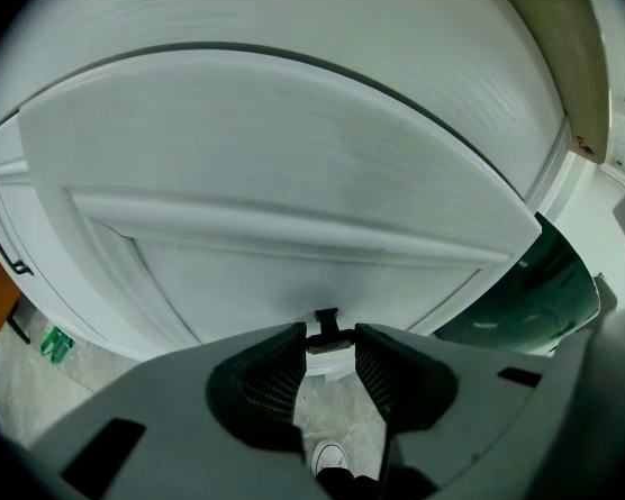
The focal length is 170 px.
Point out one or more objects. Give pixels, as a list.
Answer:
- small black handle (325, 321)

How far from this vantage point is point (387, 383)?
0.064m

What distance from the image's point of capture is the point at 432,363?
0.151ft

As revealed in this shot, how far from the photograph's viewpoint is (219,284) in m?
0.091

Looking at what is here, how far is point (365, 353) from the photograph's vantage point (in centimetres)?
8.5

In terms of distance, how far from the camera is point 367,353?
83 mm

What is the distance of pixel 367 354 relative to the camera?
0.083m
